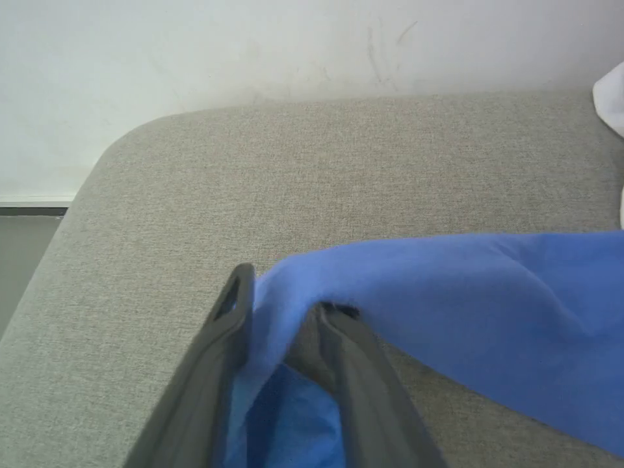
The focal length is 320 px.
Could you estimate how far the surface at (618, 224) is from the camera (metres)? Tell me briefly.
About 0.203 m.
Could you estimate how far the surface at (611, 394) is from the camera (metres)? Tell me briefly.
About 0.151 m.
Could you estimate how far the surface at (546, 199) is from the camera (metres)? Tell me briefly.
About 0.221 m.
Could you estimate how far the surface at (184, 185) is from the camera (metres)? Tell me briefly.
About 0.287 m.
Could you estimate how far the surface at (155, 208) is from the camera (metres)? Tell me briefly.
About 0.276 m.
